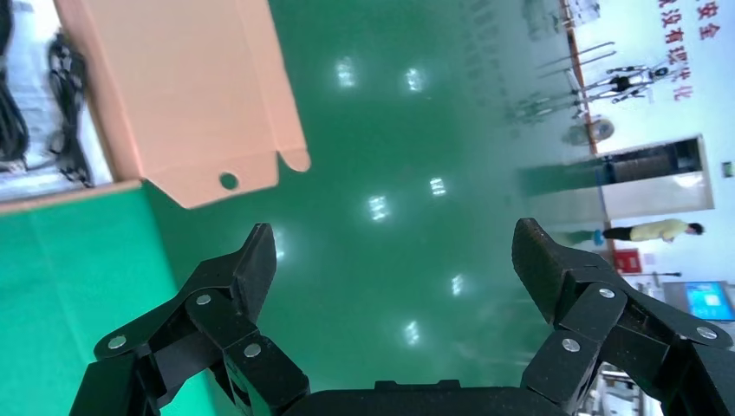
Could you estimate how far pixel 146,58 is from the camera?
415 mm

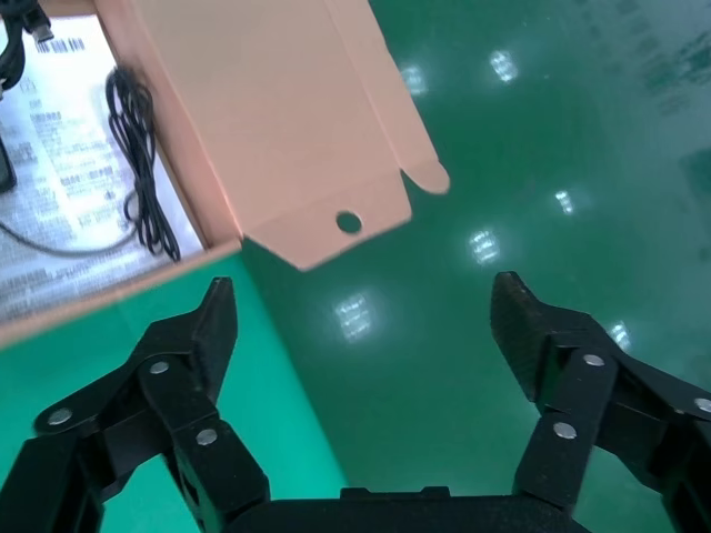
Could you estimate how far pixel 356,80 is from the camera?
446 mm

